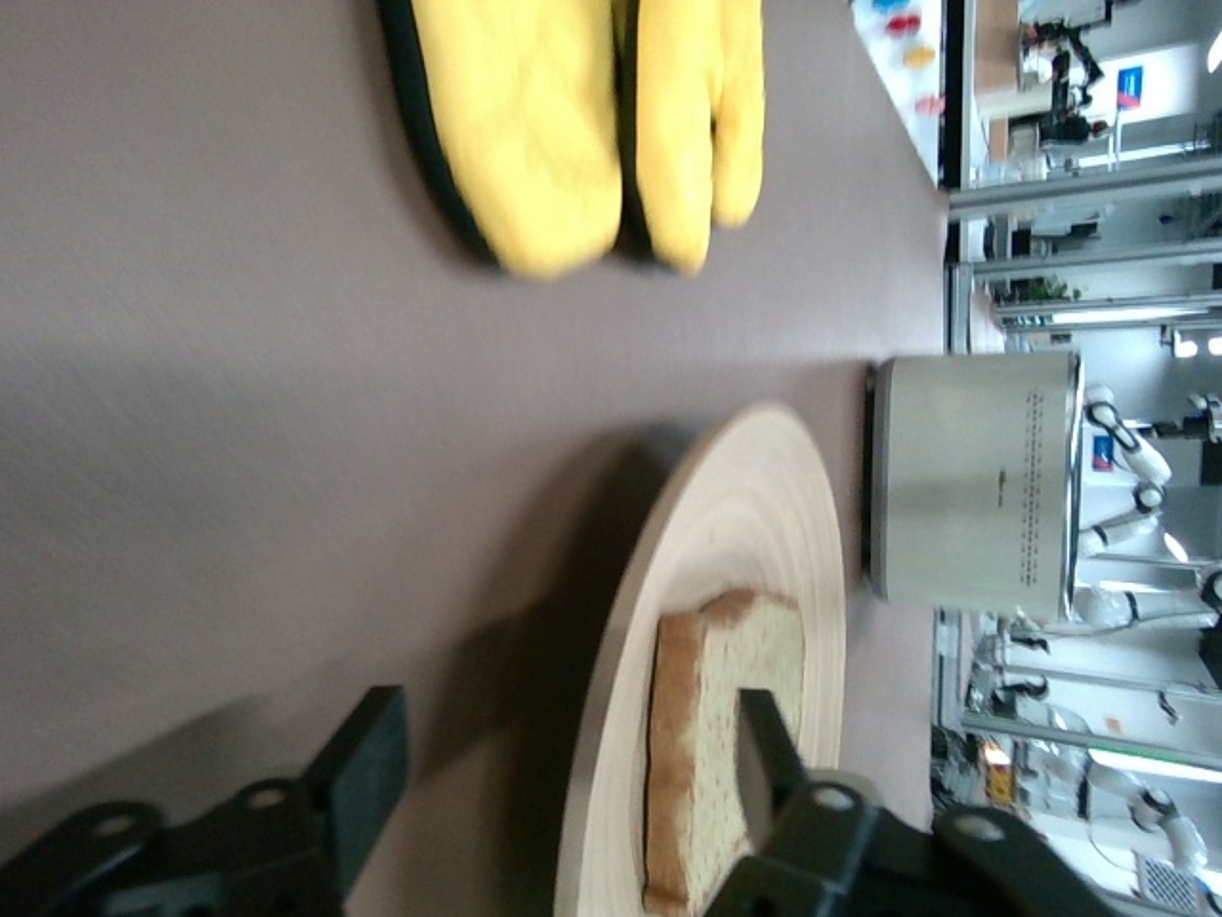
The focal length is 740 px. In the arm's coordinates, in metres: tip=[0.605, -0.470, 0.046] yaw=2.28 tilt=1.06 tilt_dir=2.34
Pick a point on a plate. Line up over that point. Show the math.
Plate: pixel (745, 514)
Where the gripper would land: (403, 709)
Offset right in the image: about 0.175 m
Offset up in the image: about 0.034 m
Image right, in the arm's axes = (cos(yaw), sin(yaw)) = (cos(2.28), sin(2.28)) = (-0.651, 0.759)
Image up, in the arm's axes = (-sin(yaw), cos(yaw)) = (-0.759, -0.651)
Move = offset right * image right + offset up * image up = 0.175 * (-0.651, 0.759) + 0.034 * (-0.759, -0.651) = (-0.140, 0.111) m
Goal = tip + move = (0.605, -0.470) + (-0.140, 0.111) = (0.465, -0.359) m
Length of the move = sqrt((-0.140)^2 + 0.111^2) = 0.179 m
Lined up before the move (within 0.02 m)? 0.179 >= 0.02, so no
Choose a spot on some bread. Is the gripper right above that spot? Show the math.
Bread: pixel (722, 648)
Where the gripper would land: (403, 709)
Offset right in the image: about 0.130 m
Offset up in the image: about -0.013 m (measured parallel to the ground, though from here the point appears above the landing spot)
Image right, in the arm's axes = (cos(yaw), sin(yaw)) = (cos(2.28), sin(2.28)) = (-0.651, 0.759)
Image up, in the arm's axes = (-sin(yaw), cos(yaw)) = (-0.759, -0.651)
Move = offset right * image right + offset up * image up = 0.130 * (-0.651, 0.759) + (-0.013) * (-0.759, -0.651) = (-0.075, 0.107) m
Goal = tip + move = (0.605, -0.470) + (-0.075, 0.107) = (0.530, -0.363) m
Length of the move = sqrt((-0.075)^2 + 0.107^2) = 0.131 m
Lined up (within 0.02 m)? 0.131 >= 0.02, so no
